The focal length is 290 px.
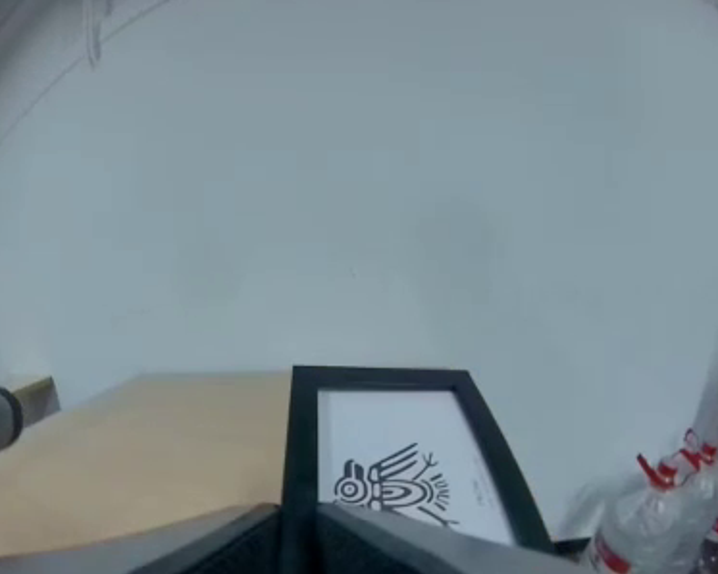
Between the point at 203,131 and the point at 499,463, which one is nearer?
the point at 499,463

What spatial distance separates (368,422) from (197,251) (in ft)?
2.490

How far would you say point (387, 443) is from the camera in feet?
0.406

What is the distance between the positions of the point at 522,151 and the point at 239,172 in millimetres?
671

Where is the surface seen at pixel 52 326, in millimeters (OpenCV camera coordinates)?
(-1226, 79, 793)

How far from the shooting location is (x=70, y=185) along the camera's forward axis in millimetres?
761

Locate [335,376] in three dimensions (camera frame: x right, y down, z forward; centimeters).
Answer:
(-1.1, 4.7, 14.9)

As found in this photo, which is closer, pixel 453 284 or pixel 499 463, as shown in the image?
pixel 499 463

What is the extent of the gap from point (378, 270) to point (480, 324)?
26.8cm

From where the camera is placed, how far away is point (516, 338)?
0.673 m

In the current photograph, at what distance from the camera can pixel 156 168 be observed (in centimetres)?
72.9

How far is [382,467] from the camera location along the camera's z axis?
11.5 centimetres

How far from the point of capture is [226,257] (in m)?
0.721

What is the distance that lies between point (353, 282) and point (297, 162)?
0.317 metres

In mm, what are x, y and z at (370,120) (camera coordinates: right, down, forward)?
(36, -390, 681)

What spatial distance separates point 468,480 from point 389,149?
69.4 centimetres

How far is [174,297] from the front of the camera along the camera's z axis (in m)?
0.737

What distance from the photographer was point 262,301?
71.6 centimetres

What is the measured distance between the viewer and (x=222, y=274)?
2.369 feet

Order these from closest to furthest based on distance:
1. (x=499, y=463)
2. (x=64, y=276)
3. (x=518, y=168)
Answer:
(x=499, y=463)
(x=518, y=168)
(x=64, y=276)

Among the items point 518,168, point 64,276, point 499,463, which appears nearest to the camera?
point 499,463

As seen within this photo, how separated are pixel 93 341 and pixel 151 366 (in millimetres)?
304

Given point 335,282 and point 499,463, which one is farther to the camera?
point 335,282
